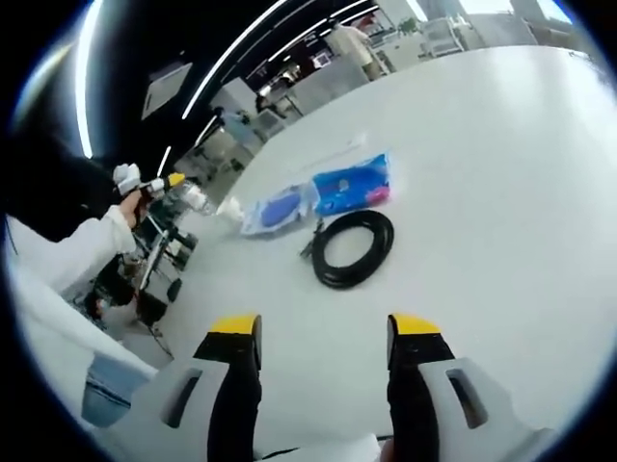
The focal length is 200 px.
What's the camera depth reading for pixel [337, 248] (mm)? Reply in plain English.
Roughly 265 mm from the viewpoint.
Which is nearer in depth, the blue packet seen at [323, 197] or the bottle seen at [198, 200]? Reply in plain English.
That would be the blue packet.
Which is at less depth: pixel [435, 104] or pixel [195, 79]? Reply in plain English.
That's pixel [435, 104].
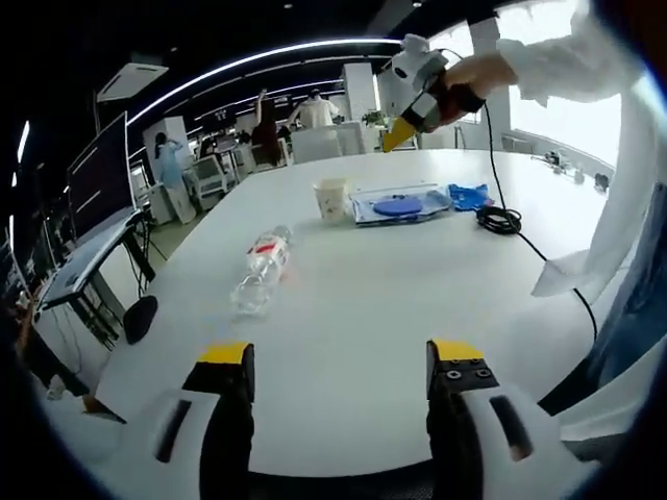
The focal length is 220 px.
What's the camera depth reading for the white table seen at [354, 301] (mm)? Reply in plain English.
Roughly 266 mm from the viewpoint.
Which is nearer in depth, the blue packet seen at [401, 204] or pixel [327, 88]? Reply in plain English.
That would be the blue packet seen at [401, 204].
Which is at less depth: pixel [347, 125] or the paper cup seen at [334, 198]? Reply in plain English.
That's the paper cup seen at [334, 198].
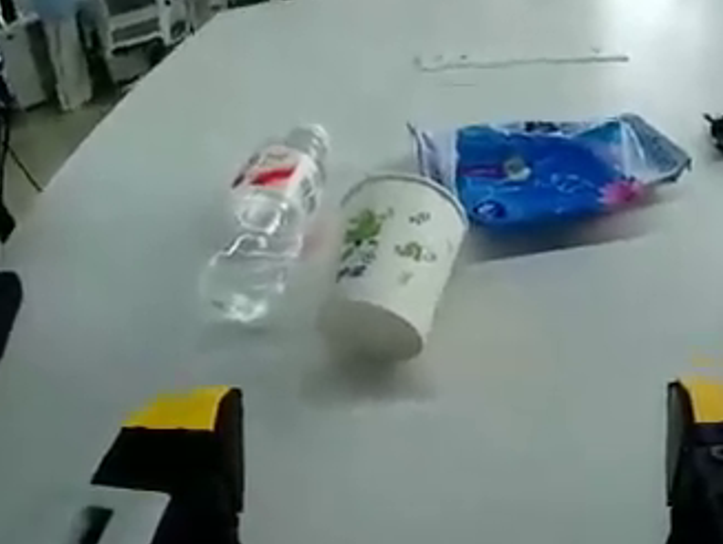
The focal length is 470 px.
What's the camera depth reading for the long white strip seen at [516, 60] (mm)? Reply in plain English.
Roughly 521 mm from the viewpoint.
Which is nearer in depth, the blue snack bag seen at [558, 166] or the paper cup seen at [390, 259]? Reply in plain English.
That would be the paper cup.
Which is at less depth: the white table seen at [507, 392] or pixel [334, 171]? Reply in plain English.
That's the white table seen at [507, 392].
